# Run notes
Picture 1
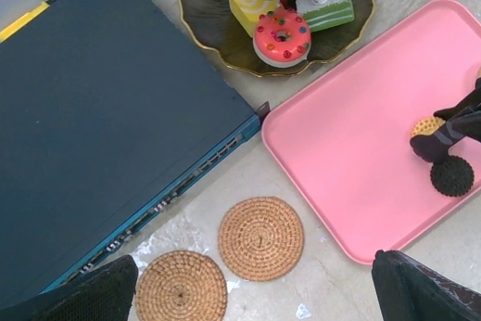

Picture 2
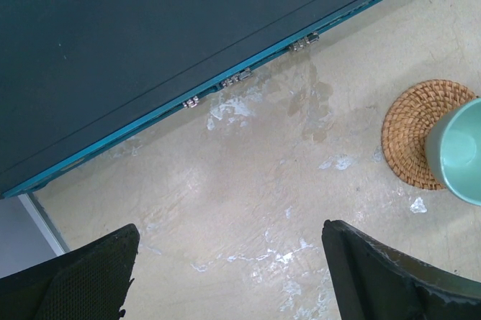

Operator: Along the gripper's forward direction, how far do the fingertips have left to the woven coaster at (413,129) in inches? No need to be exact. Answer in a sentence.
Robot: The approach-axis offset between the TCP and the woven coaster at (413,129) is 6 inches.
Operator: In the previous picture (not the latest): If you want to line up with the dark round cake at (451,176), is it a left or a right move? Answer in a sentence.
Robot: To center on the dark round cake at (451,176), the arm must translate right.
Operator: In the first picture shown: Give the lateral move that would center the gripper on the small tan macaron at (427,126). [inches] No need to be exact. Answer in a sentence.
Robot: Taken left-right from the claw, the small tan macaron at (427,126) is located 7 inches to the right.
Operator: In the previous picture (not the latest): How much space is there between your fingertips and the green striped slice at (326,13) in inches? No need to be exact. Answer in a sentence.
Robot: Distance from the claw tips to the green striped slice at (326,13) is estimated at 16 inches.
